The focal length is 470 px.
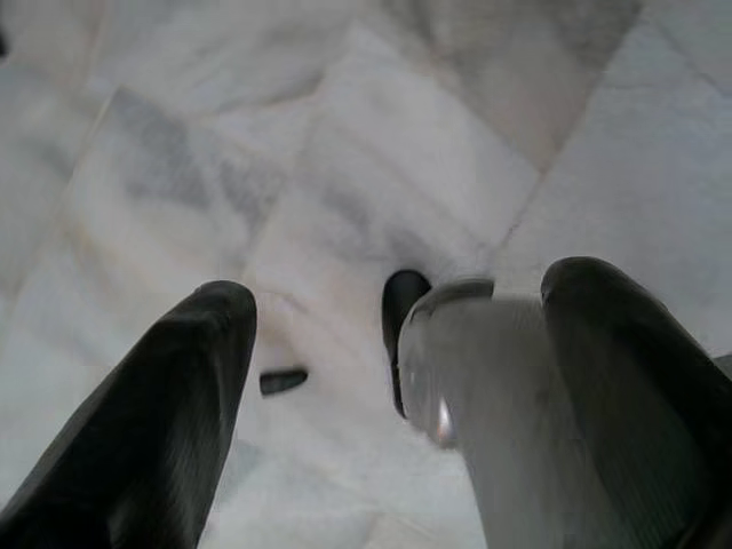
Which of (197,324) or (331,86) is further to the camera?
(331,86)

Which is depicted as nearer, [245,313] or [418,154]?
[245,313]

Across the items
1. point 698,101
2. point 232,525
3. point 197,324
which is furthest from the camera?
point 232,525

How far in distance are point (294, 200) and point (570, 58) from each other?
387mm

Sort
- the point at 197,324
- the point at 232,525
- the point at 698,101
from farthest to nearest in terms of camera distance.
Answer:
the point at 232,525 → the point at 698,101 → the point at 197,324

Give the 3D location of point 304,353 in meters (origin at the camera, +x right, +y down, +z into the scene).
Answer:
(-0.089, 0.103, 0.617)

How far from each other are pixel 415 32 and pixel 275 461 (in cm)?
59.1

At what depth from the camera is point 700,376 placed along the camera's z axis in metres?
0.064

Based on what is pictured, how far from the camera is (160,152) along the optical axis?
0.606m

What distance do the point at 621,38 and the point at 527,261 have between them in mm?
296

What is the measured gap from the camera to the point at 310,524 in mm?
638

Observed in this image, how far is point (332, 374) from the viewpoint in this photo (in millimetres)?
617

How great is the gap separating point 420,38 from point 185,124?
32.0cm

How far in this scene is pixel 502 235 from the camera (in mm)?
590

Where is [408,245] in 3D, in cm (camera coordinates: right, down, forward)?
(4.7, -4.0, 59.7)

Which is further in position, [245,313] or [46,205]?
[46,205]

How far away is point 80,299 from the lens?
0.629 metres

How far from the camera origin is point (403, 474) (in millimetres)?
623

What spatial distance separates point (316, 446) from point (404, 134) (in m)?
0.428

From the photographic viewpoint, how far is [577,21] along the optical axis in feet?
1.864

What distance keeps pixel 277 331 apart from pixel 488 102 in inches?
15.73

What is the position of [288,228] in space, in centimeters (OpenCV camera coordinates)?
(-10.8, -6.2, 60.4)

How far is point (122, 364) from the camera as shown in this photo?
67 millimetres
